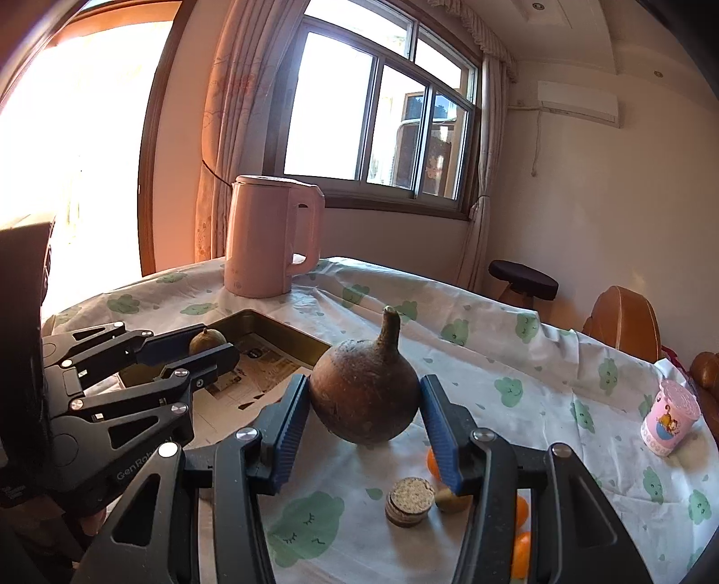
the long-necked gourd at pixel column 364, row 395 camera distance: 9.8 cm
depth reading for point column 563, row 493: 4.5 cm
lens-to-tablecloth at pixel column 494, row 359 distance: 38.2 cm
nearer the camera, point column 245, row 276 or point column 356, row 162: Point column 245, row 276
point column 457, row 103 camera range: 165.7 cm
